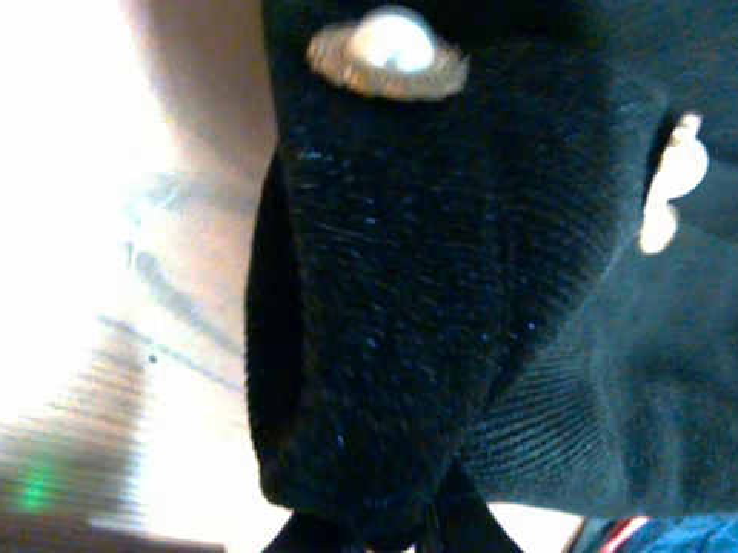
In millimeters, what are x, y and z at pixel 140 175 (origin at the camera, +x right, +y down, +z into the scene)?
(-85, -37, 189)

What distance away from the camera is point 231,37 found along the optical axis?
0.181 metres

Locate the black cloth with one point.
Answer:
(418,307)

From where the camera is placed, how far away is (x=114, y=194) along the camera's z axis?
0.188m

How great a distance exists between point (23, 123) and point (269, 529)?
251 millimetres

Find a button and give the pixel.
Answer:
[388, 49]

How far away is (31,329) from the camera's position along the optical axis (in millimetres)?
197

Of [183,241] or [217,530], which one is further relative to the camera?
[217,530]

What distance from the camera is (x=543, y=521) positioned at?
47.0cm

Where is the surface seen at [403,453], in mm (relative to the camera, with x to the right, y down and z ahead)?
(5, 25, 70)

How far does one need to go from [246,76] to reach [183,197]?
52 mm

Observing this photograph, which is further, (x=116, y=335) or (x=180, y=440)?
(x=180, y=440)

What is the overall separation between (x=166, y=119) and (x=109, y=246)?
54 millimetres

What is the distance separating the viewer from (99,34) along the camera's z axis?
0.165 m

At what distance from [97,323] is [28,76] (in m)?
0.094

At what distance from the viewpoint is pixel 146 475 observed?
249 mm

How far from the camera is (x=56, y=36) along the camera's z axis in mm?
160

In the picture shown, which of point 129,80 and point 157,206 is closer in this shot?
point 129,80

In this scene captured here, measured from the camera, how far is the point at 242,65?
186 millimetres
